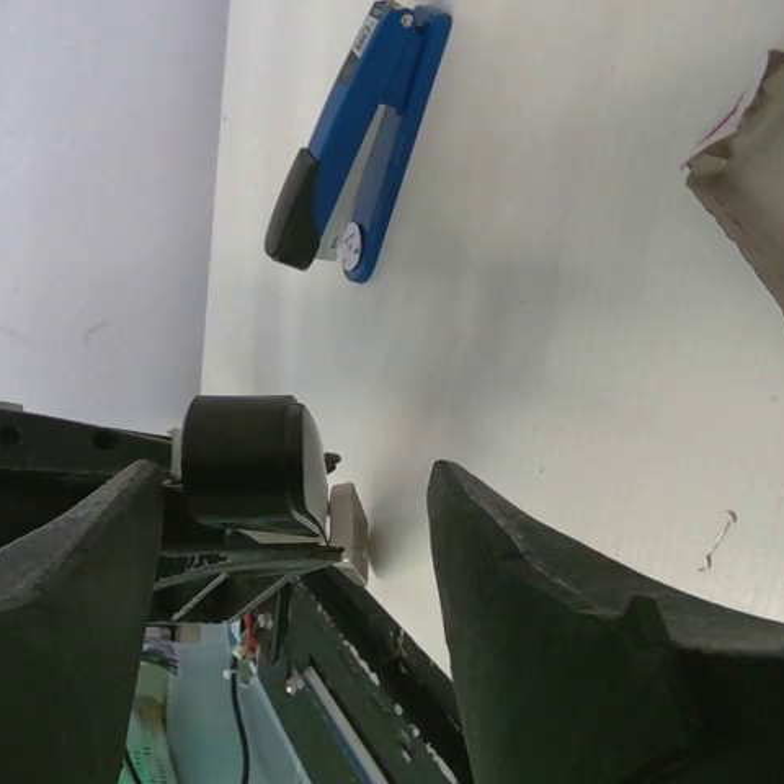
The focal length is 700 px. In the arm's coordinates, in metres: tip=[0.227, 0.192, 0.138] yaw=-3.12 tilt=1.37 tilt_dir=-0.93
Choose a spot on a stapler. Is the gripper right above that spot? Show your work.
Stapler: pixel (338, 196)
Going straight down, the gripper lands at: (745, 458)
Error right in the image ≈ -0.210 m
Error up in the image ≈ 0.133 m
Image right, in the arm's axes = (cos(yaw), sin(yaw)) = (cos(-3.12), sin(-3.12)) = (-1.000, -0.022)
Image up, in the arm's axes = (-sin(yaw), cos(yaw)) = (0.022, -1.000)
Move = error right · image right + error up · image up = -0.210 · (-1.000, -0.022) + 0.133 · (0.022, -1.000) = (0.213, -0.128) m
New position = tip + move = (0.227, 0.192) + (0.213, -0.128) = (0.440, 0.064) m
Distance to move = √(0.213² + (-0.128)²) = 0.249 m
Lined up (within 0.02 m)? 0.249 ≥ 0.02, so no
